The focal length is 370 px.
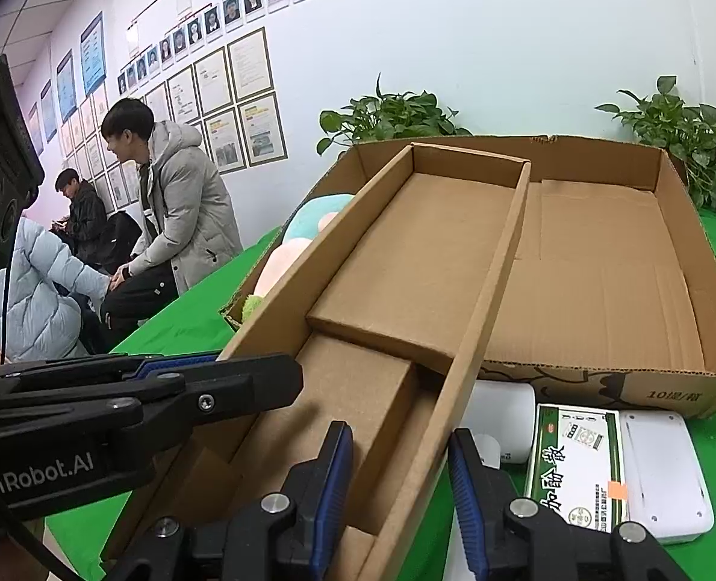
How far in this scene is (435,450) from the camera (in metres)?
0.091

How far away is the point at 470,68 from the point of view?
1.077 metres

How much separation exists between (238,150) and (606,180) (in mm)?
1656

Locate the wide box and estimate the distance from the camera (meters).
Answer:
[607, 282], 0.315 meters

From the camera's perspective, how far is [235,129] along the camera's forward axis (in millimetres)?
1629

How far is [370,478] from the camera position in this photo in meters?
0.123

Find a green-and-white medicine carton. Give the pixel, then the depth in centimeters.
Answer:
(571, 462), 17.5 centimeters

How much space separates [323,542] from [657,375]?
9.06 inches

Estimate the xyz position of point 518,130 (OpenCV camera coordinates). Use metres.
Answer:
(0.529, -0.567, 1.107)

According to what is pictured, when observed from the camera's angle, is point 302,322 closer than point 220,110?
Yes

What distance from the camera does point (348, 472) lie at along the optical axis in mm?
101

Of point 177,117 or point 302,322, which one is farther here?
point 177,117

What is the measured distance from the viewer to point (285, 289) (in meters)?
0.151

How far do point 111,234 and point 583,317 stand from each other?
273.8cm

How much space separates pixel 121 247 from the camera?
6.980 ft

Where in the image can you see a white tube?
(465, 571)

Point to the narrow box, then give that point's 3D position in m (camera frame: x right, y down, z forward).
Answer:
(426,246), at (0.033, -0.022, 0.178)

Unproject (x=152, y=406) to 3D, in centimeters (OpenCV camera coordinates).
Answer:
(-5.0, 2.6, 7.6)

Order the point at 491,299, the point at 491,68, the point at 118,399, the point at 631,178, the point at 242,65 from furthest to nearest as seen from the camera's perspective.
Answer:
the point at 242,65
the point at 491,68
the point at 631,178
the point at 491,299
the point at 118,399

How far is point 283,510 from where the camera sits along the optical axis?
70 mm

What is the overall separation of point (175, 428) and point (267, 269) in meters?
0.276
